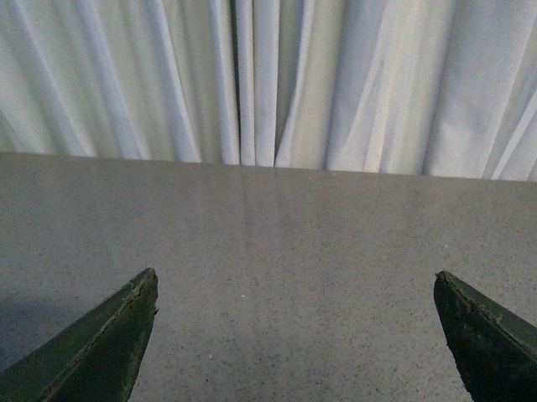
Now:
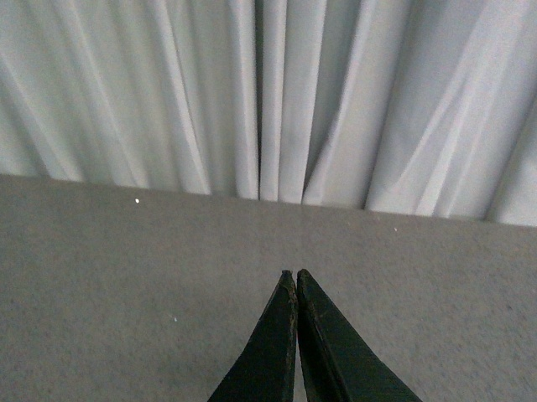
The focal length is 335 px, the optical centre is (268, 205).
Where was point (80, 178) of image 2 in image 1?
[94, 154]
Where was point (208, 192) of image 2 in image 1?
[199, 160]
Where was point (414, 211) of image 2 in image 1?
[363, 168]
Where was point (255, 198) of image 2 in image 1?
[237, 163]
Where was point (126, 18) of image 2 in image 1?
[134, 22]
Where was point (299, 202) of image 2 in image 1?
[272, 165]
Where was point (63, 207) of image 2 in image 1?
[82, 174]
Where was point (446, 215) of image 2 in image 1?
[389, 171]
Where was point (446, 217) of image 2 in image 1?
[389, 172]
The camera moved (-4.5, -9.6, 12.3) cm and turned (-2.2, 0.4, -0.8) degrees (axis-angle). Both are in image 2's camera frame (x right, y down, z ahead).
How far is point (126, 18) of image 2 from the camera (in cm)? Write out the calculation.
In image 1: (134, 22)
Lens distortion: small
Without the rotation = (134, 22) rotated by (2.2, -0.4, 0.8) degrees = (131, 2)
Parallax in y = 2 - 18 = -16 px
Pixels from centre = 2 - 205 = -203 px
Depth = (focal length * move down - pixels from centre * move ahead) / parallax = (335 * (-9.6) - (-203) * 12.3) / (-16) = (-3216 - (-2496.9)) / (-16) = -719.1 / (-16) = 44.9 cm
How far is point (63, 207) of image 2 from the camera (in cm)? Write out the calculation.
In image 1: (82, 174)
Lens distortion: small
Without the rotation = (82, 174) rotated by (2.2, -0.4, 0.8) degrees = (79, 158)
Parallax in y = 158 - 207 = -49 px
Pixels from centre = 158 - 205 = -47 px
Depth = (focal length * move down - pixels from centre * move ahead) / parallax = (335 * (-9.6) - (-47) * 12.3) / (-49) = (-3216 - (-578.1)) / (-49) = -2637.9 / (-49) = 53.8 cm
